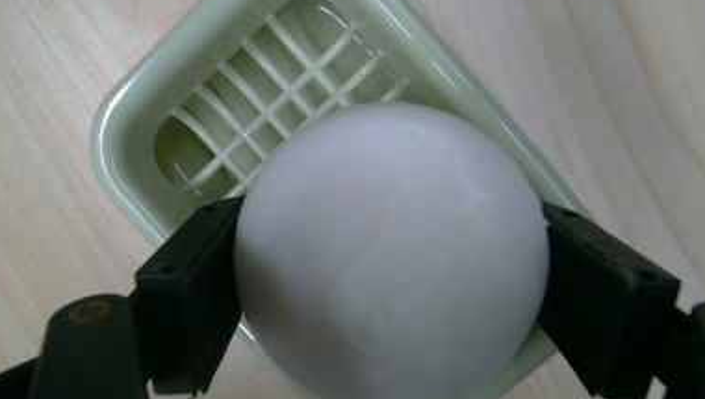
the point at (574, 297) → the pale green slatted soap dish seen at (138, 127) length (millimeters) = 102
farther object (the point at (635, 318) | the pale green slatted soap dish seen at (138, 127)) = pale green slatted soap dish seen at (138, 127)
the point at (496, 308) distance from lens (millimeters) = 72
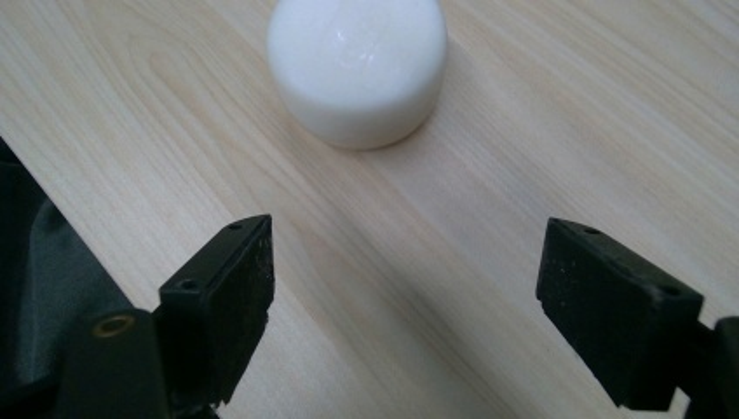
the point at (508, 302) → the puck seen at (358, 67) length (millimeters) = 101
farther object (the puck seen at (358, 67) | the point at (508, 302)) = point at (508, 302)
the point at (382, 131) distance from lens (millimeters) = 132
